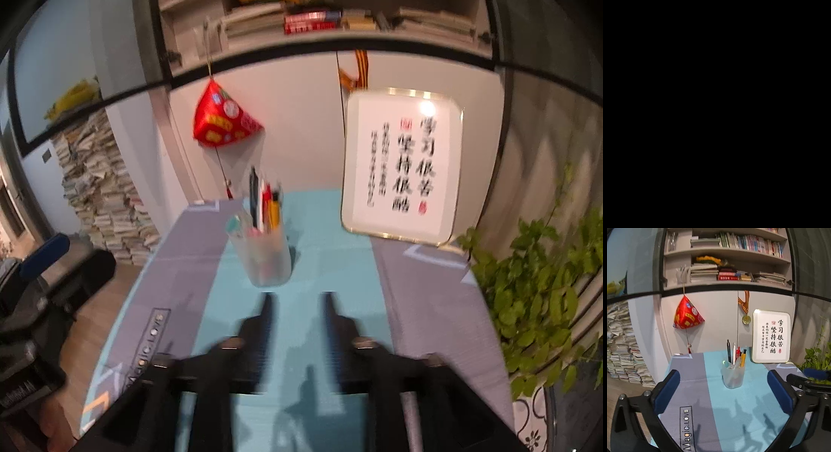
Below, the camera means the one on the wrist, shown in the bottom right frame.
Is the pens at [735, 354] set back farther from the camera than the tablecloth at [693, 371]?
no

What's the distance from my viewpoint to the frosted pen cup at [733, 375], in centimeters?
30.6 cm

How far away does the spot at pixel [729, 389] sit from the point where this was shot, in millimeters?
331 mm

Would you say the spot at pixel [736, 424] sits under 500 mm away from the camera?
yes

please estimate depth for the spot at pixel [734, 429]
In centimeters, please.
19.9 cm

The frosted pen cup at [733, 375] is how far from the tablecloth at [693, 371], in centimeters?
19.0 cm

